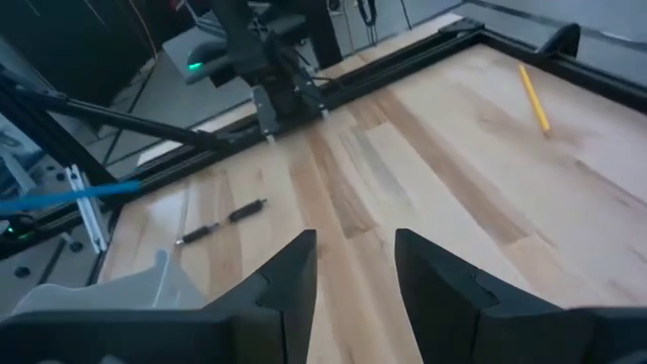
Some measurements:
> If the image were wrongly displayed as its mirror image, which way would one look from the yellow pencil near (536, 102) to find the black rubber grip near (253, 207), right or left?
Right
> Would shoving the yellow pencil near (536, 102) leftward bring it closer to the middle of the picture?
Yes
